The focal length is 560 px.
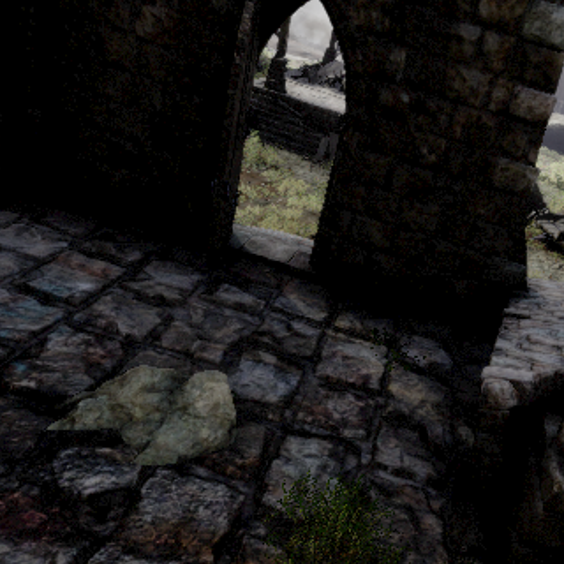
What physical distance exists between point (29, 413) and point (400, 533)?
3.63 metres

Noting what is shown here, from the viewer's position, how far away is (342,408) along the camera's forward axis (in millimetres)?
6432

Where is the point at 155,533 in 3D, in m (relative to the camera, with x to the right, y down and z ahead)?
(-1.00, 2.06, 4.61)

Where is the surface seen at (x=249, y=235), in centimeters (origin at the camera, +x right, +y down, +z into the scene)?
(-49, -75, 1009)

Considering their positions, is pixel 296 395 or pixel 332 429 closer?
pixel 332 429

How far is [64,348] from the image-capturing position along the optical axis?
257 inches

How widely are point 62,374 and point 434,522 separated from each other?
4043 mm

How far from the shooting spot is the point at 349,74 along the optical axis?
815cm

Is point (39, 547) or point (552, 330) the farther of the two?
point (552, 330)

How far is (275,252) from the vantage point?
9.66 metres

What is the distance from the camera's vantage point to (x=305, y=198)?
18361mm

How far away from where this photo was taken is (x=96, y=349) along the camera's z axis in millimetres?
6603

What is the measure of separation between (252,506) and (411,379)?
10.1ft

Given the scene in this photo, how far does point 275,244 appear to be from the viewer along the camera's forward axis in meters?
10.0

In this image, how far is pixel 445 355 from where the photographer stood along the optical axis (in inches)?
312

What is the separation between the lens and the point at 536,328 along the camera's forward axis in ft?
21.5

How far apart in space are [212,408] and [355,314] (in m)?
3.47

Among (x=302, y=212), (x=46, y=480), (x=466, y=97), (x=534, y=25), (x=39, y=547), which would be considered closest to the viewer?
(x=39, y=547)

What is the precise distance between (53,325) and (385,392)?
155 inches

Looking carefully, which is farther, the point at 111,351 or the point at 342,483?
the point at 111,351

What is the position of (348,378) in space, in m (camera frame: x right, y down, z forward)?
(0.86, 1.23, 6.99)

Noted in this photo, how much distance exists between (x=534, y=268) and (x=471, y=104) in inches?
437

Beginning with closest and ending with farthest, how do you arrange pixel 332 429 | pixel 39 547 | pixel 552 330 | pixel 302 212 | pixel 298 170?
pixel 39 547 < pixel 332 429 < pixel 552 330 < pixel 302 212 < pixel 298 170
